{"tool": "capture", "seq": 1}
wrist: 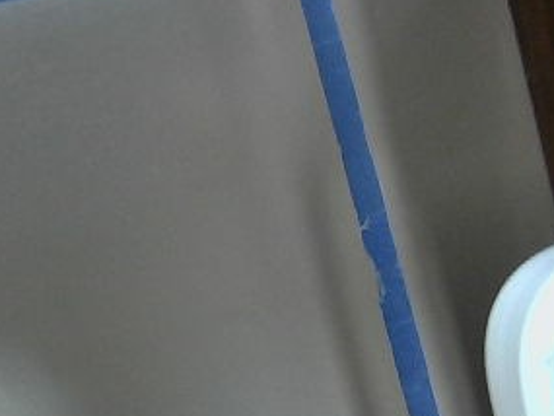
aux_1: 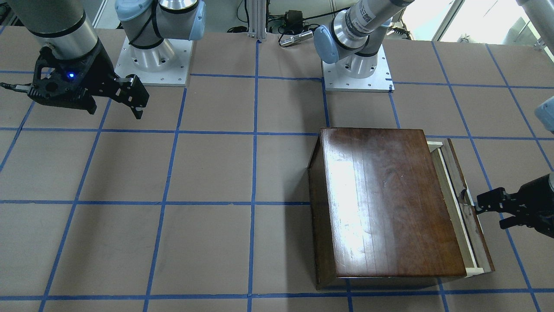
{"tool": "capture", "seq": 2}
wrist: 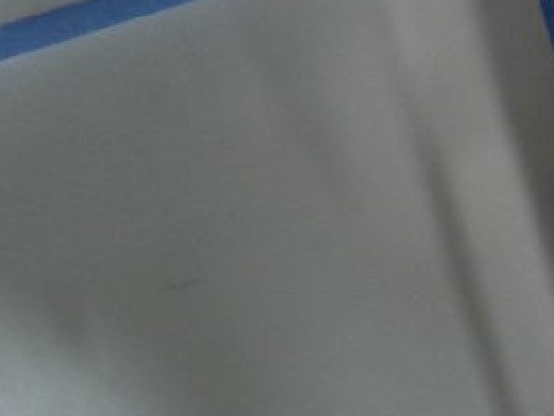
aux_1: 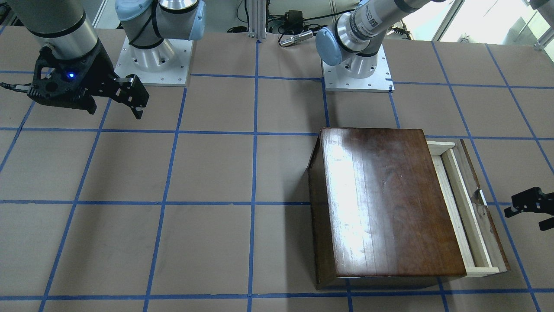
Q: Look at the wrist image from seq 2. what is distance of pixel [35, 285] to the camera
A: 287 mm
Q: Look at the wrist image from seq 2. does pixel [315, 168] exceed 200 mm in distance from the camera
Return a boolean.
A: True
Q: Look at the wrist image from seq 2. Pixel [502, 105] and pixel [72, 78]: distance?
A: 141 mm
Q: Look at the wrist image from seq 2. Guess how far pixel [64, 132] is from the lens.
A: 288 mm
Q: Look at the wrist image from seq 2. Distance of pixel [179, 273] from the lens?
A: 294 mm
